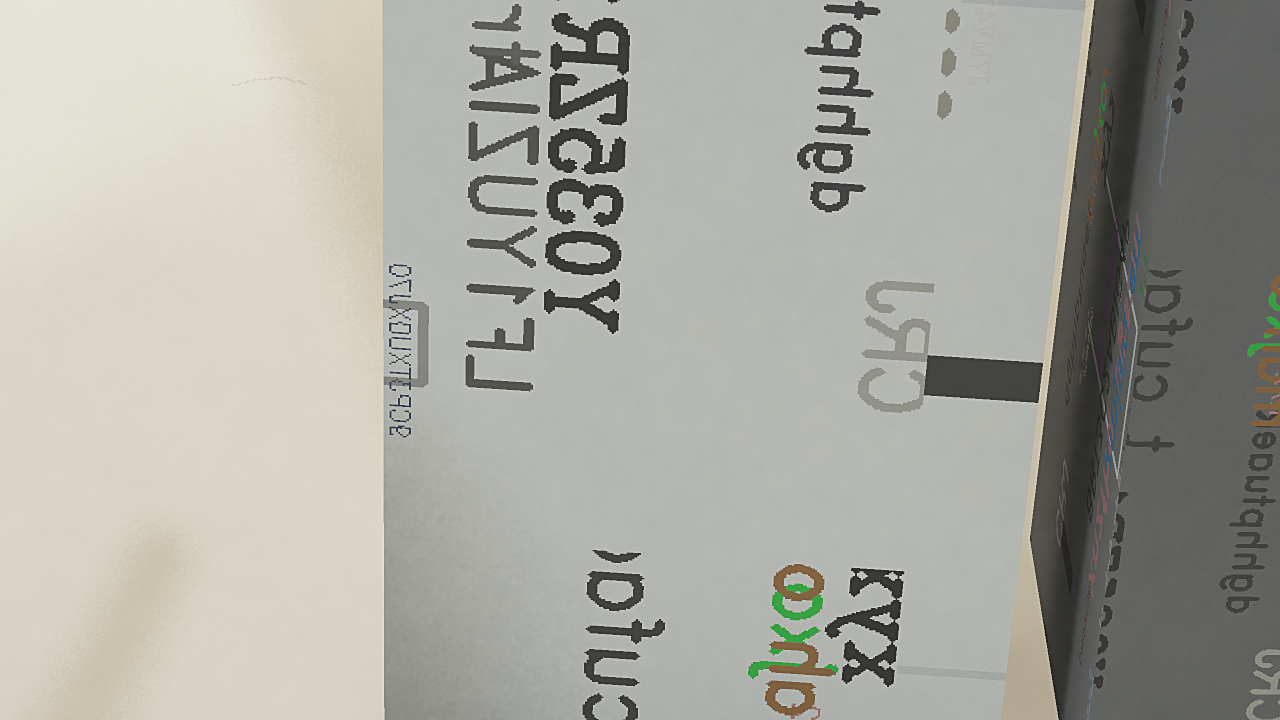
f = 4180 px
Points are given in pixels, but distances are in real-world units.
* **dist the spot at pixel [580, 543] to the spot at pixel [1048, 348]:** 0.15 m
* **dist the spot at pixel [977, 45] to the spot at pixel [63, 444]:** 0.21 m
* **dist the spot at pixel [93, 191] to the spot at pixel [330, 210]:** 0.04 m
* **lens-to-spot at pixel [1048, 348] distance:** 0.74 m
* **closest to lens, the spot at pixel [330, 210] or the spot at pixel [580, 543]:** The spot at pixel [580, 543]
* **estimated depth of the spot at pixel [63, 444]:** 0.71 m
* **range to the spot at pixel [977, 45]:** 0.57 m
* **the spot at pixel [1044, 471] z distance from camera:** 0.68 m
